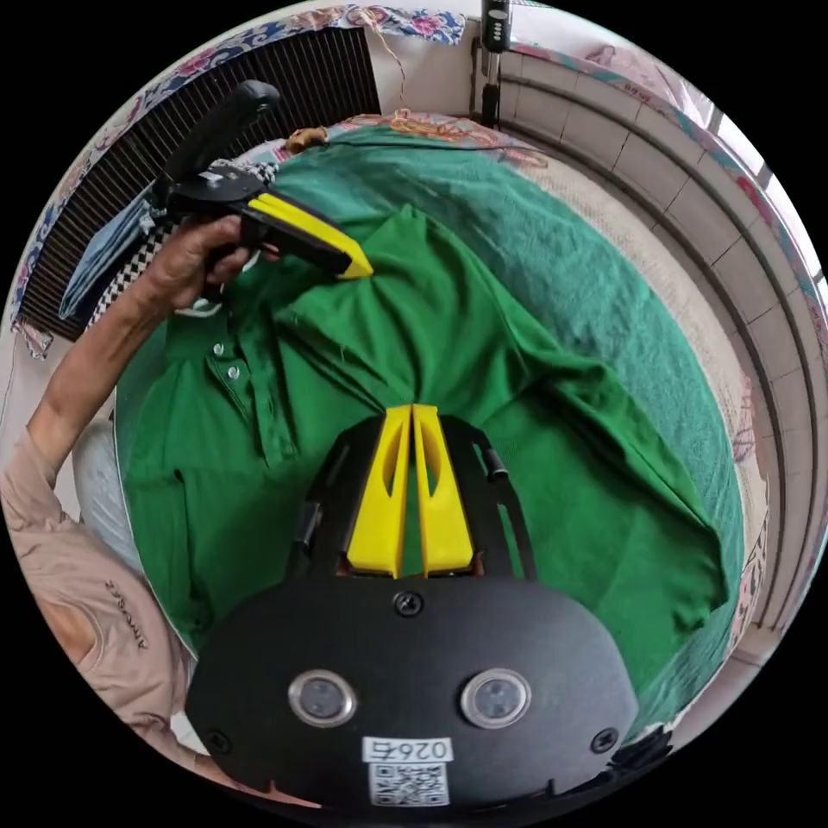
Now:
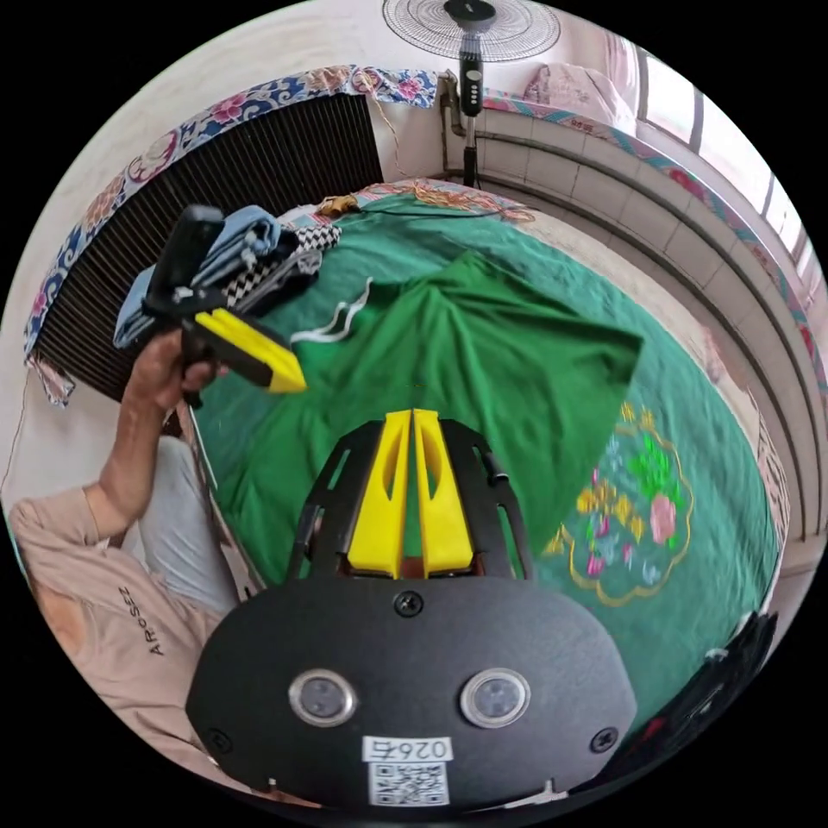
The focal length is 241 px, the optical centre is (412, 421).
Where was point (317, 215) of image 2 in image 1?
[281, 150]
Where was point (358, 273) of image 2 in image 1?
hidden
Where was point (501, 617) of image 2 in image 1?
on the gripper
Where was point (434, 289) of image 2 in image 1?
hidden
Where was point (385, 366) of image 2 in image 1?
[226, 362]
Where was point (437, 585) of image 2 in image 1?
on the gripper
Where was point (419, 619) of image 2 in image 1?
on the gripper
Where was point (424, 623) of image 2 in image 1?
on the gripper
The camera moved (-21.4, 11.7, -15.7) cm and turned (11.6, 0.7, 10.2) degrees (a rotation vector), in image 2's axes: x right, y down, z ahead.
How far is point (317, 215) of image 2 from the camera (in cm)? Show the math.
Match in image 1: (281, 150)
Lens distortion: too large to triangulate
Depth by eye ≈ 74.3 cm
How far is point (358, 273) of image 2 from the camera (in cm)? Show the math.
Match in image 1: hidden, so can't triangulate
Depth by eye ≈ 57.9 cm
